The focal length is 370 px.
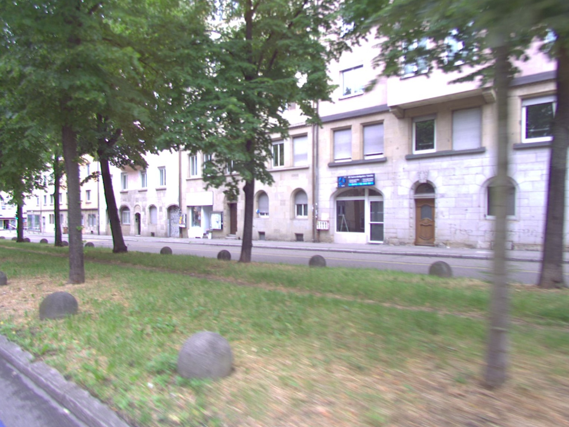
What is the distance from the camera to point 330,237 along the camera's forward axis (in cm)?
2103

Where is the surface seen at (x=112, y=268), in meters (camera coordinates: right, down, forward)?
(-4.91, 1.53, 10.45)

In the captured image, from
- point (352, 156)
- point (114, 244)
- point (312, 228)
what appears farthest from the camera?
point (312, 228)

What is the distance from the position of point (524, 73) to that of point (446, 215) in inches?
618

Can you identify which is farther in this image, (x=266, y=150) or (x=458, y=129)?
(x=458, y=129)

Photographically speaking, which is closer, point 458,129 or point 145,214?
point 458,129

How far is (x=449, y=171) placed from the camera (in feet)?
55.9

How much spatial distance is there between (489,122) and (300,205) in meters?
12.1

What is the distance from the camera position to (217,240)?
89.1 ft

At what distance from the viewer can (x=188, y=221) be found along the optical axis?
29683 millimetres

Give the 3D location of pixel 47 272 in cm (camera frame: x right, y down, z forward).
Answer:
(-613, 149, 944)

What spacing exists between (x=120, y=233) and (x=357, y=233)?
14296 mm

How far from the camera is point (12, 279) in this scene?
8734mm

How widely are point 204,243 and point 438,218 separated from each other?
1423 cm

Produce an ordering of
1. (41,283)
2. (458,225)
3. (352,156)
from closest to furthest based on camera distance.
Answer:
(41,283) → (458,225) → (352,156)

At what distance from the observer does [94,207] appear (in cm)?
4138

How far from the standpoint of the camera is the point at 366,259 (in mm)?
14085

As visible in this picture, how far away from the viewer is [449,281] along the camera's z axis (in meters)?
6.89

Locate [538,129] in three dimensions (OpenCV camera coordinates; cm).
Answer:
(1243, -403, 1889)

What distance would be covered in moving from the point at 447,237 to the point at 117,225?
47.5 feet

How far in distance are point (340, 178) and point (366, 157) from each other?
67.7 inches

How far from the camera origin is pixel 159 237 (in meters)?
32.3

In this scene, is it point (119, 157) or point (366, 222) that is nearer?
point (119, 157)
